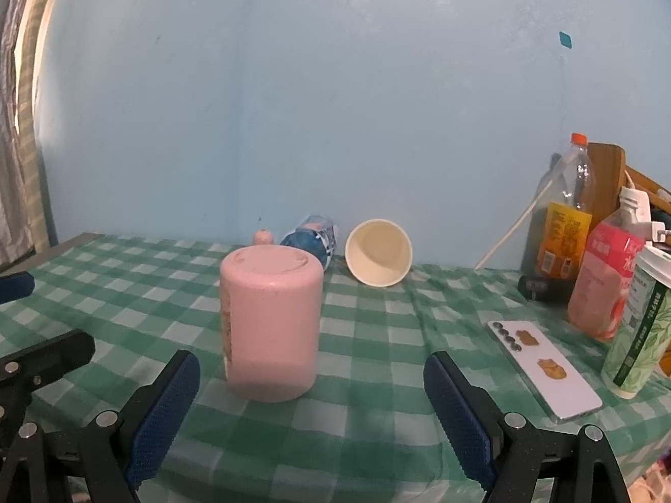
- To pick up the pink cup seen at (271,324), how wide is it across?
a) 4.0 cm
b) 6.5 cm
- b) 6.5 cm
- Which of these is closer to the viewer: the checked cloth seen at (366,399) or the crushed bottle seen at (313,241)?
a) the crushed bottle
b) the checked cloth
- b) the checked cloth
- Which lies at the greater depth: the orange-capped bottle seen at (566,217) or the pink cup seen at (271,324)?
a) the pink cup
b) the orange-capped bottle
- b) the orange-capped bottle
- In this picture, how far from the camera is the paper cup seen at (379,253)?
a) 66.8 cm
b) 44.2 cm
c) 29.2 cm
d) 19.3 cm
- b) 44.2 cm
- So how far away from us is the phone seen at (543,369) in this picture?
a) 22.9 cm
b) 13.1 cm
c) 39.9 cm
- a) 22.9 cm
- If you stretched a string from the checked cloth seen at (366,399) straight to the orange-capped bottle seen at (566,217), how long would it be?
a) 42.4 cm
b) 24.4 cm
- a) 42.4 cm
